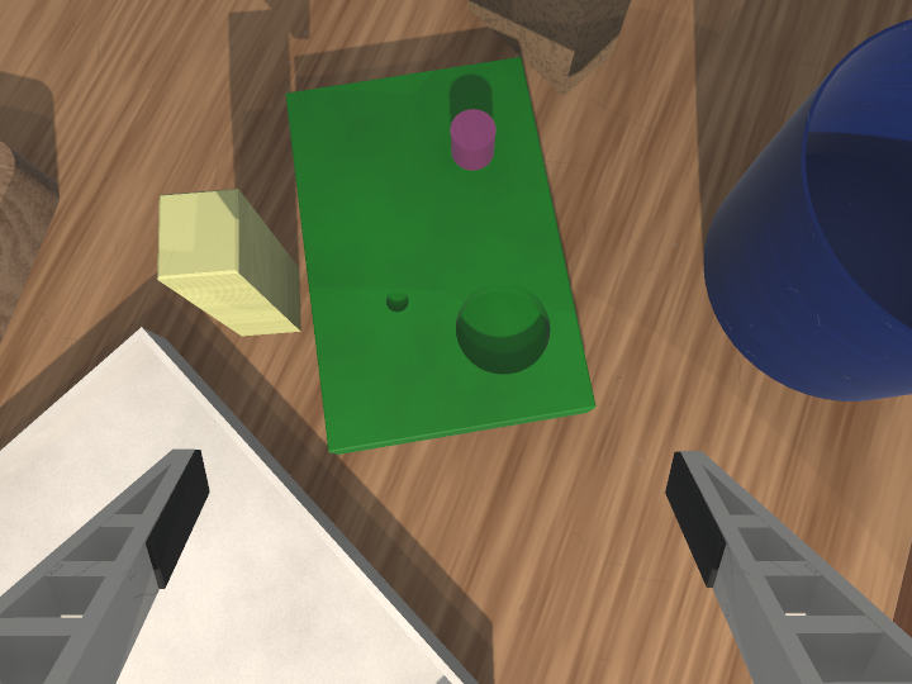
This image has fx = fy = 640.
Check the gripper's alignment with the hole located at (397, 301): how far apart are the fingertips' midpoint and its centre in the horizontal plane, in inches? 2.7 inches
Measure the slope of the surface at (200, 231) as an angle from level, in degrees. 0°
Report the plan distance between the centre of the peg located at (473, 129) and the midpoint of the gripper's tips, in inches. 5.1 inches
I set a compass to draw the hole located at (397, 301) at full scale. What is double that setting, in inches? 0.3 inches
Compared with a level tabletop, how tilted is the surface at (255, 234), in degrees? 90°
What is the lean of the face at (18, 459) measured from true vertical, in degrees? 0°
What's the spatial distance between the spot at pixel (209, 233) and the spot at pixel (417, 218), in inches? 3.4 inches
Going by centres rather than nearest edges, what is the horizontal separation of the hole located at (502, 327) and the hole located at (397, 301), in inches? 1.6 inches
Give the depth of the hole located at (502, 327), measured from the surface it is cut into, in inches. 0.5 inches
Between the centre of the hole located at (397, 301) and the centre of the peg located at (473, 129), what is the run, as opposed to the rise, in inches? 2.7 inches
